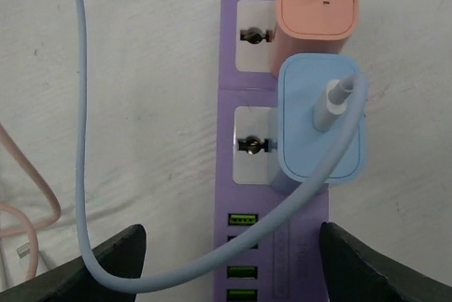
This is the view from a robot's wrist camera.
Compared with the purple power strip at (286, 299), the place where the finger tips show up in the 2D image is higher.
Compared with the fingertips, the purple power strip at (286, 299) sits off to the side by 21 millimetres to the right.
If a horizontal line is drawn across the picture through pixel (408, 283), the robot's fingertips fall above it.
